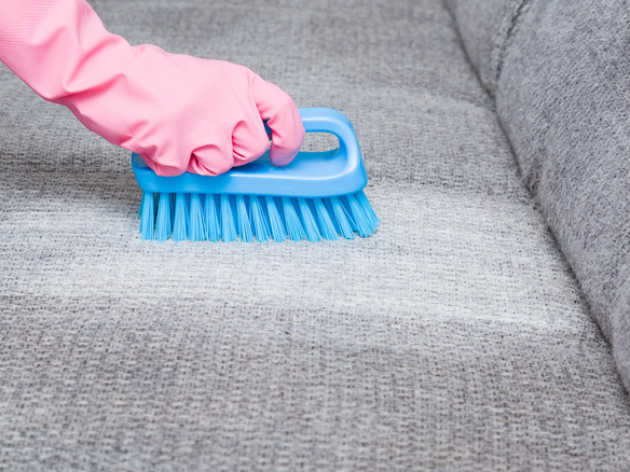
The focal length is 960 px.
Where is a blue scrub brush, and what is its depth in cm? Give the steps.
Pixel: (265, 194)
Edge pixels: (140, 213), (365, 181)
Size in pixels = √((365 − 140)² + (213 − 181)²) = 227 px
Actual size ≈ 15.1 cm
Depth = focal length × actual size / size in pixels = 960 × 15.1 / 227 = 63.9 cm
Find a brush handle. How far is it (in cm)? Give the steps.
Pixel: (281, 179)
Edge pixels: (142, 188), (360, 155)
Size in pixels = √((360 − 142)² + (188 − 155)²) = 220 px
Actual size ≈ 14.4 cm
Depth = focal length × actual size / size in pixels = 960 × 14.4 / 220 = 62.8 cm
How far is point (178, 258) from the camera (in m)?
0.62
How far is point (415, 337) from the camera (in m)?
0.57
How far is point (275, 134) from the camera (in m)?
0.61
